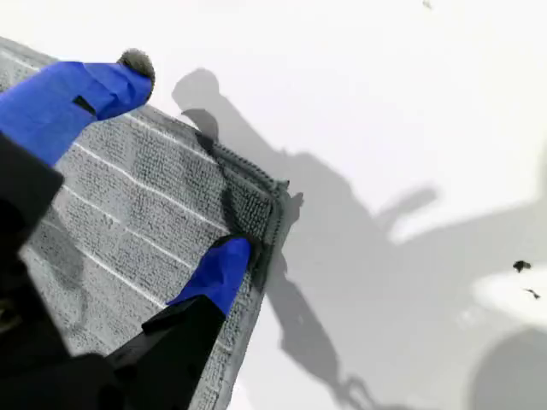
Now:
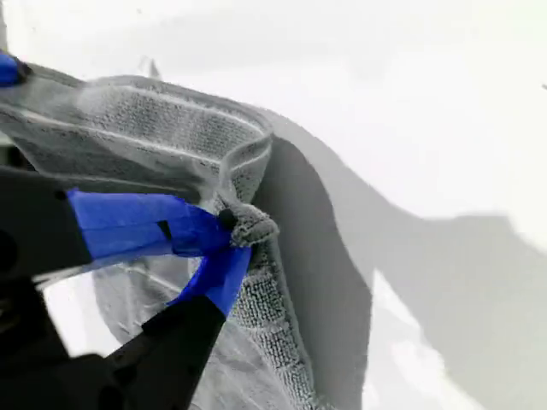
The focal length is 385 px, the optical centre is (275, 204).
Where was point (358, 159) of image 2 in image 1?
[246, 102]
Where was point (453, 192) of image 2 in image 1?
[359, 142]
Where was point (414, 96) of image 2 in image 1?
[310, 15]
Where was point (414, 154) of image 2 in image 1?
[313, 94]
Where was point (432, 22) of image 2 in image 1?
out of view
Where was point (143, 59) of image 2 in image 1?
out of view
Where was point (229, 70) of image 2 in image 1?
out of view
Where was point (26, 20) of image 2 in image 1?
out of view
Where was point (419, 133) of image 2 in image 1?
[317, 66]
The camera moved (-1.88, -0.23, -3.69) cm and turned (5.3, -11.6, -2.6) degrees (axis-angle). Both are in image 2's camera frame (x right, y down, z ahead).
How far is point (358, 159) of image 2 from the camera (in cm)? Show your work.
Match in image 1: (246, 102)
Lens distortion: small
With the camera's turn undone = (246, 102) rotated by (-5.3, 11.6, 2.6) degrees = (328, 139)
Parallax in x = 328 - 358 = -30 px
Pixels from centre = 328 - 275 = 53 px
Depth = (focal length * move right - pixels from centre * move ahead) / parallax = (385 * (-1.88) - 53 * (-3.69)) / (-30) = (-723.8 - (-195.57)) / (-30) = -528.23 / (-30) = 17.6 cm
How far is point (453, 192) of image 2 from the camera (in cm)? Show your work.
Match in image 1: (359, 142)
Lens distortion: small
With the camera's turn undone = (359, 142) rotated by (-5.3, 11.6, 2.6) degrees = (446, 181)
Parallax in y = 181 - 192 = -11 px
Pixels from centre = 181 - 204 = -23 px
Depth = (focal length * move down - pixels from centre * move ahead) / parallax = (385 * (-0.23) - (-23) * (-3.69)) / (-11) = (-88.55 - 84.87) / (-11) = -173.42 / (-11) = 15.8 cm
